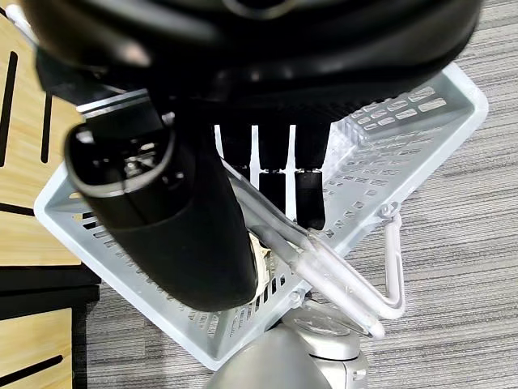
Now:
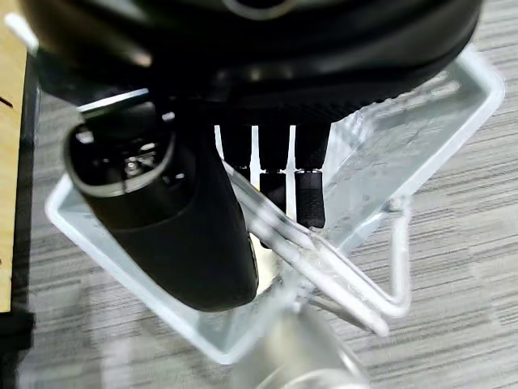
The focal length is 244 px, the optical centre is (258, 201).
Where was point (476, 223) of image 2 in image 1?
out of view
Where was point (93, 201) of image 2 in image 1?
on the gripper
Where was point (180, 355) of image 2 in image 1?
hidden
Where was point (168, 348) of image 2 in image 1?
hidden
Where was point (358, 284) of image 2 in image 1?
moved
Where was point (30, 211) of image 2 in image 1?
hidden
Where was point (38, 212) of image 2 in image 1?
hidden
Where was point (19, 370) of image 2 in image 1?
[85, 318]
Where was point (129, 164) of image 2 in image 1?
on the gripper
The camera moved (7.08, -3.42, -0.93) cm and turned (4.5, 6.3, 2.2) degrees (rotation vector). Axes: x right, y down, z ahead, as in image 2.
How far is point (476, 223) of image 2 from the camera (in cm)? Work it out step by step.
Same point in image 1: out of view, so can't triangulate
Estimated depth ≈ 61.2 cm
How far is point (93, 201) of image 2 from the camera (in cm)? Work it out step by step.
Same point in image 1: it moves with the camera, so can't triangulate
Estimated depth ≈ 5.4 cm
